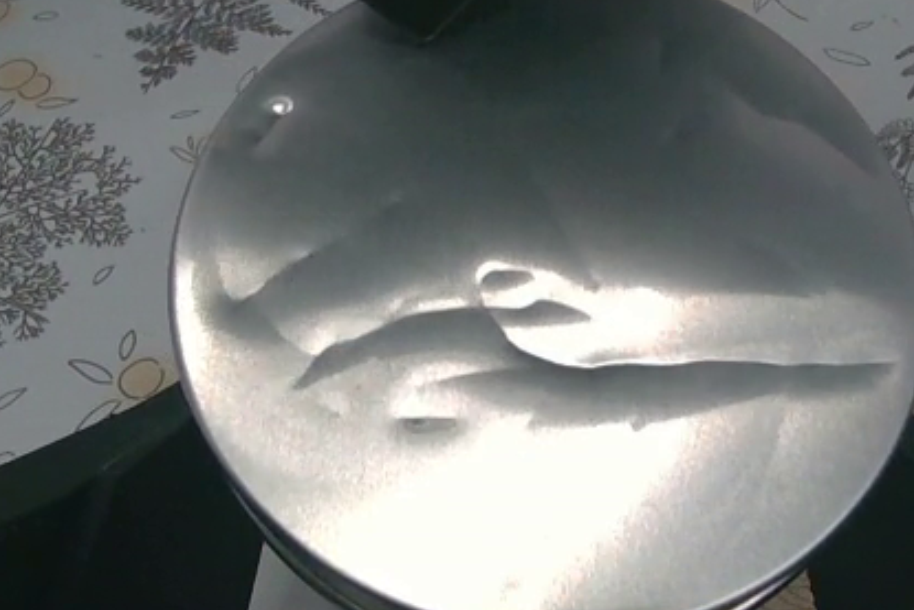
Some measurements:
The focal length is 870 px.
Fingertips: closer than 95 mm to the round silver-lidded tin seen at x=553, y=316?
Yes
